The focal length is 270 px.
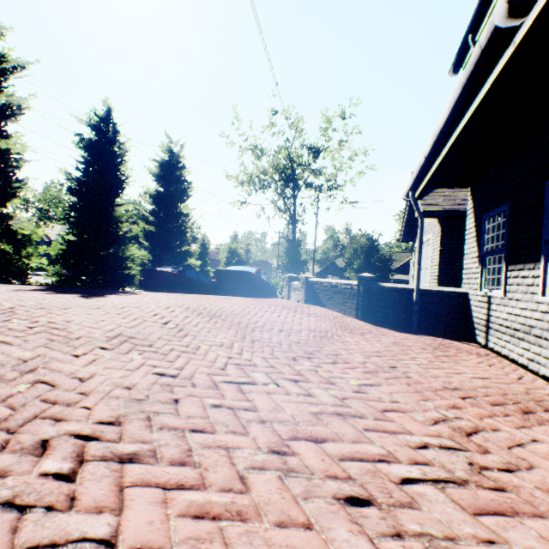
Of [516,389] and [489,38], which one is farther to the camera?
[516,389]

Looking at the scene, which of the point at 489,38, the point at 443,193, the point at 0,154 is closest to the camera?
the point at 489,38

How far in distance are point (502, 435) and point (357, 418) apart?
3.64ft

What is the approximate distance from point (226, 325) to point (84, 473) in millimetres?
3444

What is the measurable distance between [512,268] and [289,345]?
3.85 meters

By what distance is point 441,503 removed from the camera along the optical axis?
1.40 meters

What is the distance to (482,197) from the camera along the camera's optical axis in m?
5.80

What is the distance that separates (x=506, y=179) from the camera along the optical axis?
4852 millimetres

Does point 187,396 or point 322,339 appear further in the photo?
point 322,339

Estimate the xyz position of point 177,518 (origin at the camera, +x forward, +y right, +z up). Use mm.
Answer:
(1201, -422, -1068)

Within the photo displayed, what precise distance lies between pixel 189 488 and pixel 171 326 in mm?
3266

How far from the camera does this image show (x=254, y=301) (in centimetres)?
848

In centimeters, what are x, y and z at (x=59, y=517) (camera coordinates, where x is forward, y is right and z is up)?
(116, -91, -103)

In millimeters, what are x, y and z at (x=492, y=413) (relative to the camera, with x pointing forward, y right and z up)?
(2492, 1982, -1258)

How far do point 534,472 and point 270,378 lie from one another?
78.9 inches

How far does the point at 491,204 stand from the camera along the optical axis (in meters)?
5.38

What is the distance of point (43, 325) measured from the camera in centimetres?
382

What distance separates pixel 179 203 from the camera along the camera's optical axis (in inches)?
865

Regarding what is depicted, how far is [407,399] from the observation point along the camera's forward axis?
261 cm

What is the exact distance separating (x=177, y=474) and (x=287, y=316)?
4.76 metres

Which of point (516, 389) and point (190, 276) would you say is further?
point (190, 276)

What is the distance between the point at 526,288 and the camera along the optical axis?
4062 mm

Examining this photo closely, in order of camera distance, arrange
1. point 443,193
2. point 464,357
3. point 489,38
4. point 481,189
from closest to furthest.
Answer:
point 489,38
point 464,357
point 481,189
point 443,193
